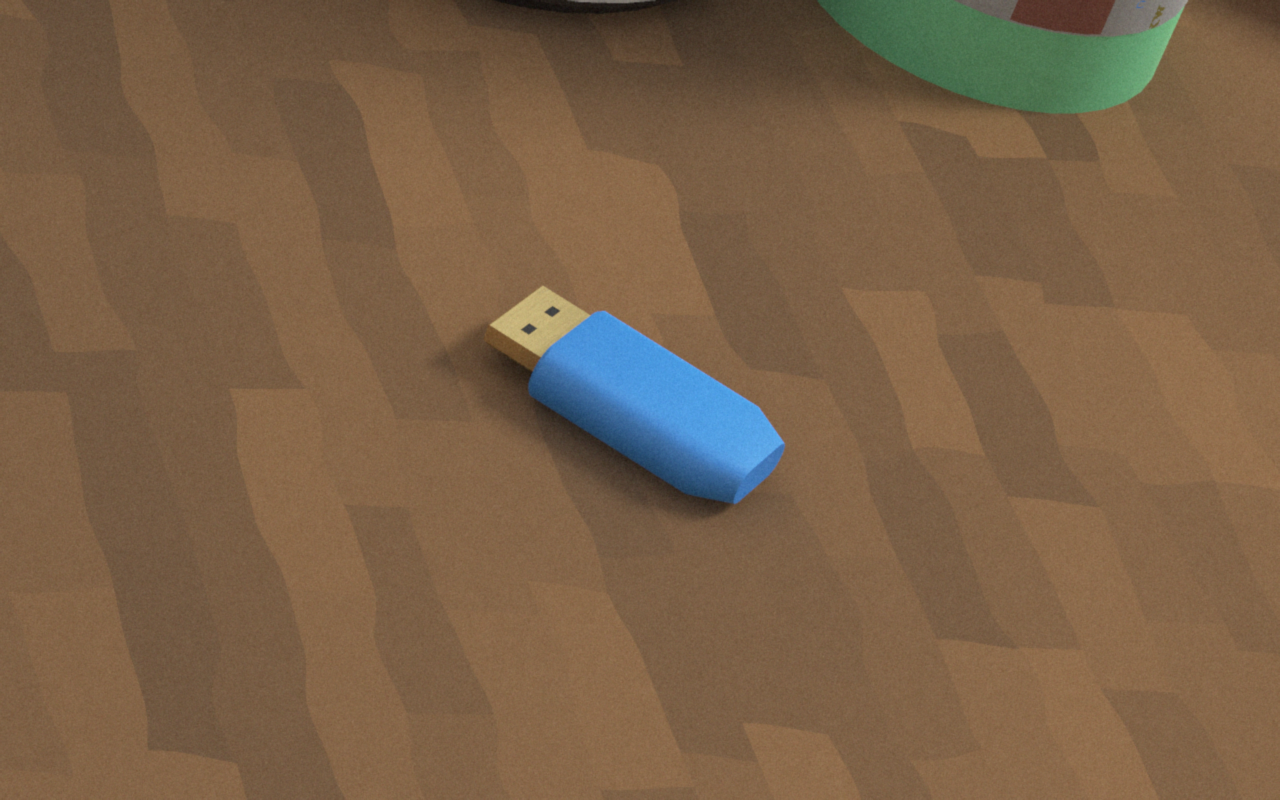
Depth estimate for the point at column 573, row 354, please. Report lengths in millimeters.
595 mm
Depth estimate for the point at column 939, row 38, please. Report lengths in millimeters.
689 mm
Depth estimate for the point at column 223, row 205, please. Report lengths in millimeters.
612 mm
